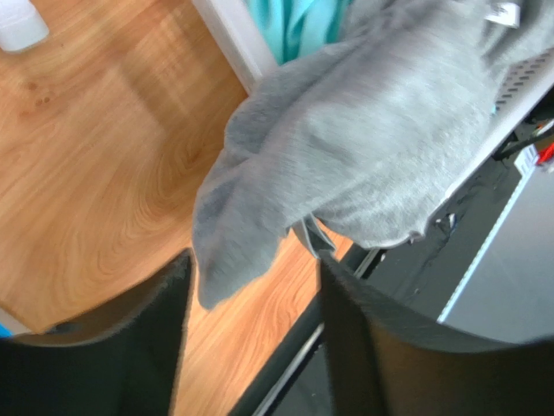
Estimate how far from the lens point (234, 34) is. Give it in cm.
Around 19.3 centimetres.

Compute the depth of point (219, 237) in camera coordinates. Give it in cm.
16.0 centimetres from the camera.

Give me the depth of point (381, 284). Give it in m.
It's about 0.397 metres away.

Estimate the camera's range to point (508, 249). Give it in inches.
I'd say 19.8 inches.

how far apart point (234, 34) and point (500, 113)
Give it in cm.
approx 24.4 centimetres

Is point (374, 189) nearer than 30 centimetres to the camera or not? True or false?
true

